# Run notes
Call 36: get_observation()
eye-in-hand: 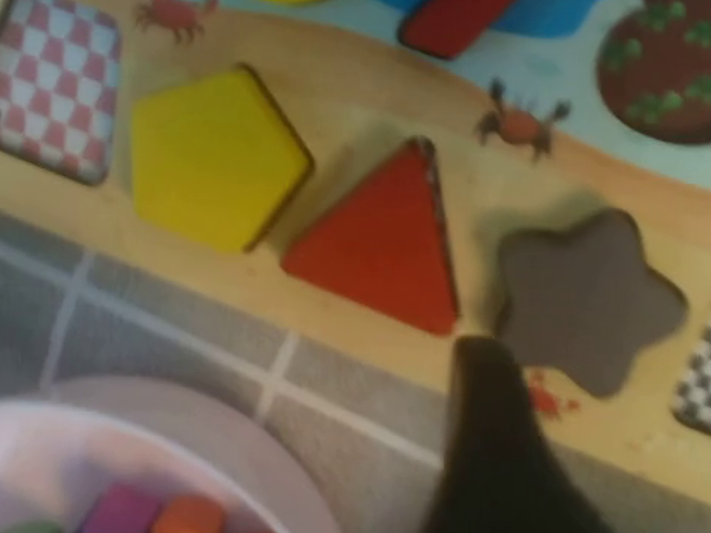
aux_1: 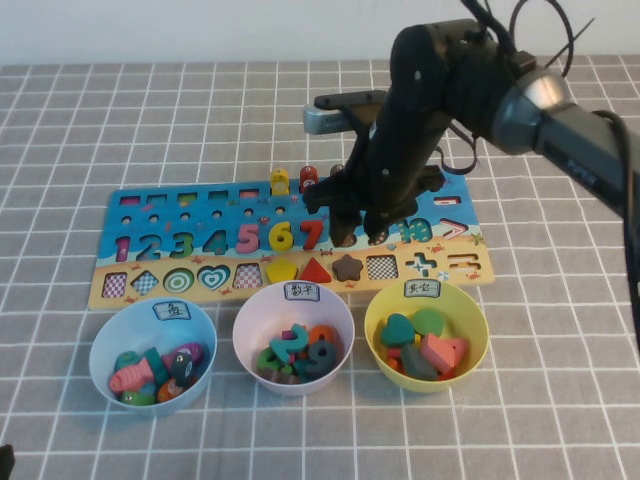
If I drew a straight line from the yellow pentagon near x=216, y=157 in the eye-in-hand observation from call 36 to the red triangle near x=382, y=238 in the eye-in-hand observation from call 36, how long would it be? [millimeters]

37 millimeters

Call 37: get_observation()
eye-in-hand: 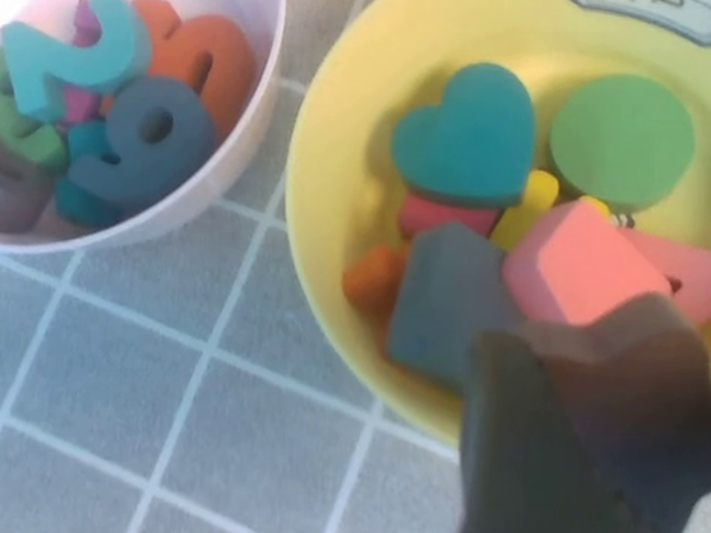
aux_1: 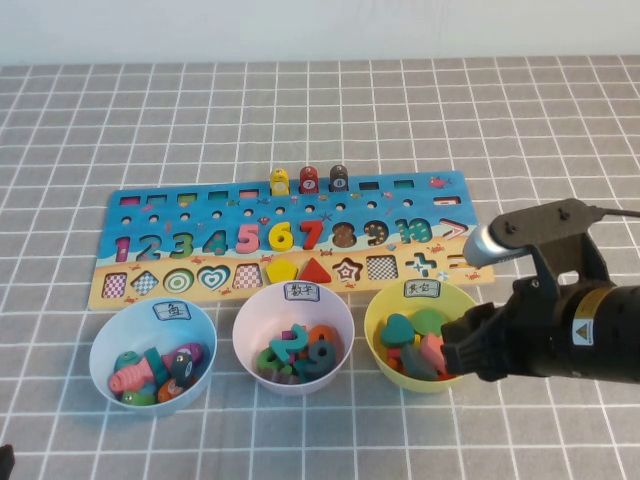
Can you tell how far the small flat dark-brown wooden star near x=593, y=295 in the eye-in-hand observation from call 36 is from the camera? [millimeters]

175 millimeters

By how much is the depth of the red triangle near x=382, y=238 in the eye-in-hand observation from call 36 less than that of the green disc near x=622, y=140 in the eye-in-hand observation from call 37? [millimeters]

44 millimeters

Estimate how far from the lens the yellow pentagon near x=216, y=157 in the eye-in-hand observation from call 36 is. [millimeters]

186 millimeters

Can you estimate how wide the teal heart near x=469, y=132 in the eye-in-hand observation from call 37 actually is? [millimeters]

33 millimeters

